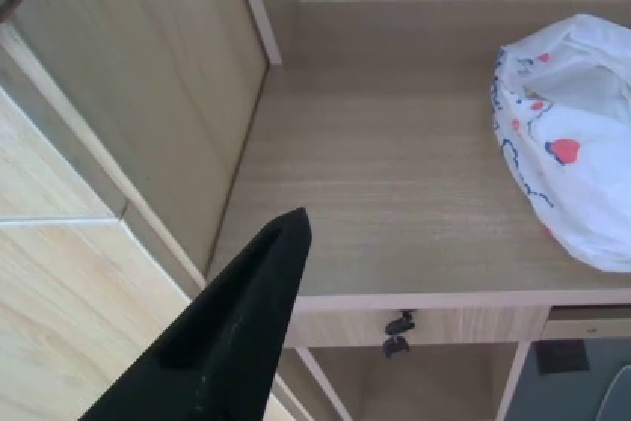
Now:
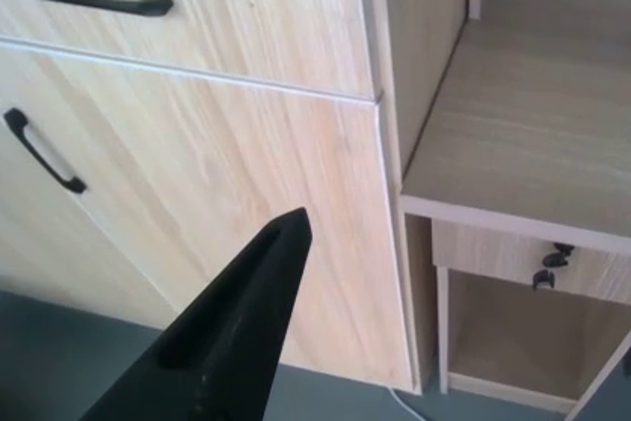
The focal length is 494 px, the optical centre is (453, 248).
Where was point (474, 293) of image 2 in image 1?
hidden
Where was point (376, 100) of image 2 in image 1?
[118, 214]
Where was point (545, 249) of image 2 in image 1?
[388, 317]
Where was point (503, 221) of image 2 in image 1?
[326, 302]
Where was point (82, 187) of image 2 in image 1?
out of view
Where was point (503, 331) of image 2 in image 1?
[408, 366]
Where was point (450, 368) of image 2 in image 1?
out of view
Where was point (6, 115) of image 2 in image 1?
out of view
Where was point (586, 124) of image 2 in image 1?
[408, 166]
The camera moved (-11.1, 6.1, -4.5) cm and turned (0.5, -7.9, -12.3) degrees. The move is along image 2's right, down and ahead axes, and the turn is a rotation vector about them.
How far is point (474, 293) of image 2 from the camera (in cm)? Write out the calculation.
In image 1: hidden, so can't triangulate
Estimated depth ≈ 109.4 cm
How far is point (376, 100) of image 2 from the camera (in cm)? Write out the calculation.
In image 1: (118, 214)
Lens distortion: small
Corrected for the turn = (118, 214) rotated by (-0.5, 7.9, 12.3) degrees = (222, 162)
Parallax in x = 222 - 376 = -154 px
Pixels from centre = 222 - 453 = -231 px
Depth = (focal length * move right - pixels from centre * move ahead) / parallax = (494 * (-11.1) - (-231) * (-4.5)) / (-154) = (-5483.4 - 1039.5) / (-154) = -6522.9 / (-154) = 42.4 cm
